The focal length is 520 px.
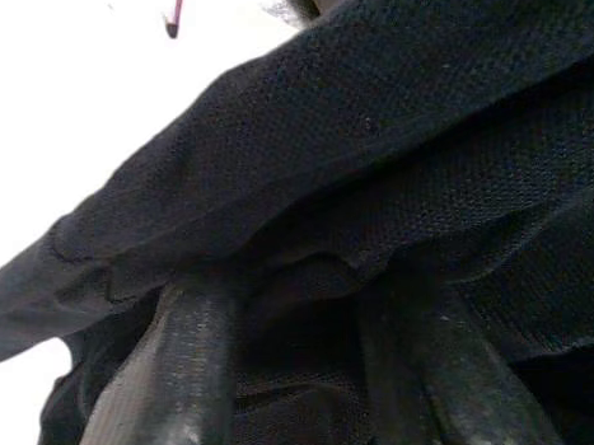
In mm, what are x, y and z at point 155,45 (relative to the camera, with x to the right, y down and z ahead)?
(-305, -382, 1106)

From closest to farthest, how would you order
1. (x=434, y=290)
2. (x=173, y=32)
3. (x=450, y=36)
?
1. (x=450, y=36)
2. (x=434, y=290)
3. (x=173, y=32)

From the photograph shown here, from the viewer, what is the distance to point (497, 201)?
0.068 m

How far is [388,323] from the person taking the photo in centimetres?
7.5

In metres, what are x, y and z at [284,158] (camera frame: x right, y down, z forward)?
(-0.002, -0.008, 0.064)

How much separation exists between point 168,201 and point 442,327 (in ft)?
0.140

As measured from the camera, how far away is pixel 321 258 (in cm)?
8.5

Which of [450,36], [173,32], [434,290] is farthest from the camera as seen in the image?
[173,32]

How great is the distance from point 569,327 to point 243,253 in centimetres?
5.9

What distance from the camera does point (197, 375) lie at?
60 millimetres

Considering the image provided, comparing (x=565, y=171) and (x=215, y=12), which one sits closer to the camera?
(x=565, y=171)

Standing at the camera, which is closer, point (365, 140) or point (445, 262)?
point (365, 140)

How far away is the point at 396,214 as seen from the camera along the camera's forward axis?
7.4 centimetres

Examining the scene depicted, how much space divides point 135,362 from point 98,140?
91.7cm

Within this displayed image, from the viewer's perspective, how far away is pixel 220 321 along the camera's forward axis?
69 millimetres

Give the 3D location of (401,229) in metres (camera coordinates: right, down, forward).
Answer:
(0.015, 0.001, 0.075)

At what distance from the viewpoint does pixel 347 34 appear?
6.0 centimetres

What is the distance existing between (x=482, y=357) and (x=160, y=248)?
0.161 ft

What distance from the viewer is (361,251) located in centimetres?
8.0

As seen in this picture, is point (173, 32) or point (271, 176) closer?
point (271, 176)

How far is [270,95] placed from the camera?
0.199 ft

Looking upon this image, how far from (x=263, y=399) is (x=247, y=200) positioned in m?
0.047

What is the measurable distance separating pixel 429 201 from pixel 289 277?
29 mm
